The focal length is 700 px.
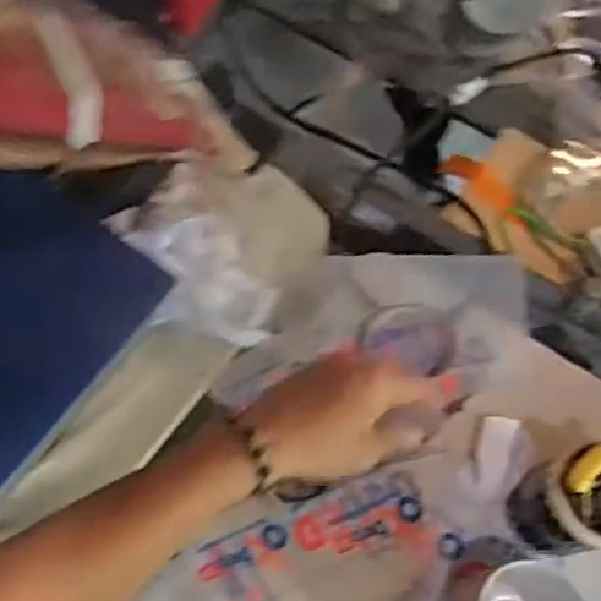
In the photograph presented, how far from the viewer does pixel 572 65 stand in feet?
2.817

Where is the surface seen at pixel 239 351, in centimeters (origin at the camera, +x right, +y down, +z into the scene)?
(-6.3, 5.3, 70.5)

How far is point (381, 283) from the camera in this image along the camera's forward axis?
2.448ft

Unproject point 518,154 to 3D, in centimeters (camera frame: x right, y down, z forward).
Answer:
(21.6, -14.0, 84.0)

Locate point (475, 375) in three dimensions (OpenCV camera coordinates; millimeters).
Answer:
(167, 81, 747)

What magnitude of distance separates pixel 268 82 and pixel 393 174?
44.3cm

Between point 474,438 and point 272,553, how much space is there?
0.211 meters

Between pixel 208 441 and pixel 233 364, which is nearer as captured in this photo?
pixel 208 441

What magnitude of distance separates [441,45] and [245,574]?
61.5cm

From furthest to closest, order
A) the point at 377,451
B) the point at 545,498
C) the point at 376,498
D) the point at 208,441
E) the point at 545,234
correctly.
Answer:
the point at 545,234 > the point at 376,498 > the point at 545,498 > the point at 377,451 > the point at 208,441

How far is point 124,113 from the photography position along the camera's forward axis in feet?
1.273

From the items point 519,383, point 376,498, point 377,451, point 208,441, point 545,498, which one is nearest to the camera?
point 208,441

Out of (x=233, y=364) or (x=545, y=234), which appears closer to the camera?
(x=233, y=364)

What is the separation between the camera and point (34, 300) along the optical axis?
581 mm

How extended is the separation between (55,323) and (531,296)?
47.6 cm

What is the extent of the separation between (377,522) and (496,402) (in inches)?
6.60

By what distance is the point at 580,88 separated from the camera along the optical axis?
0.850m

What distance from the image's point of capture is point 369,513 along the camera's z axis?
65.4 cm

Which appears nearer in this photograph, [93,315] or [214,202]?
[93,315]

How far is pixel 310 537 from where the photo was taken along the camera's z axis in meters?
0.625

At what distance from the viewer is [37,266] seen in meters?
0.586

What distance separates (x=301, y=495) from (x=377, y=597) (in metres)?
0.112

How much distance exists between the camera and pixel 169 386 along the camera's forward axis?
0.676 m
